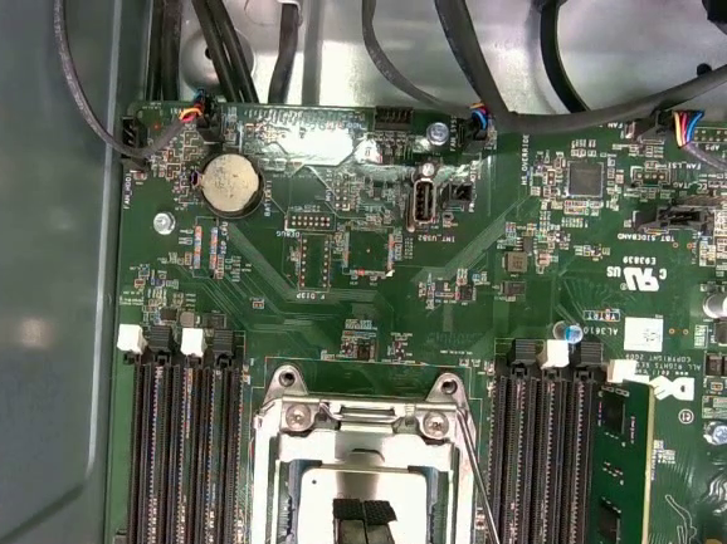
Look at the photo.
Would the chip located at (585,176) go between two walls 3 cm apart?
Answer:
Yes.
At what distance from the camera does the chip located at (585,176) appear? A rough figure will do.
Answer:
Its depth is about 17 cm.
